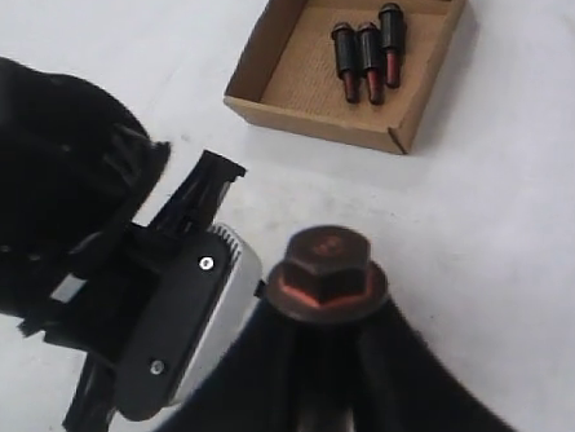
Estimate depth: the held bolt at (x=328, y=274). Measure in cm. Roughly is fine. Digits only. 10
Say the depth of the box at (x=319, y=122). Measure in cm. Roughly is fine. Digits only. 46
Between the spot at pixel (x=93, y=336) and the spot at pixel (x=335, y=215), which is at greater depth? spot at pixel (x=335, y=215)
How far is the spot at pixel (x=93, y=309) from me, looking through this camera in cm? Roughly is fine. Digits only. 29
Is the spot at pixel (x=317, y=151) more in the foreground than the spot at pixel (x=78, y=387)? Answer yes or no. no
